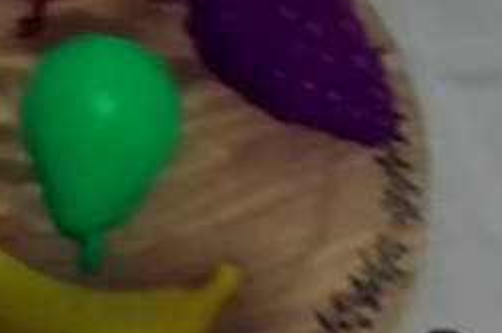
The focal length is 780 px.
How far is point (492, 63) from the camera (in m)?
0.410
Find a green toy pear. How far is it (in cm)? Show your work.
Pixel: (101, 97)
Edge pixels: (45, 200), (144, 49)
Apparent size = sqrt((144 - 45)**2 + (200 - 49)**2) = 181 px
True size ~ 7.1 cm
Distance from the camera = focal length * true size / apparent size = 780 * 7.1 / 181 = 30.6 cm
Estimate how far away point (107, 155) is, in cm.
29.6
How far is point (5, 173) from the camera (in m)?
0.327
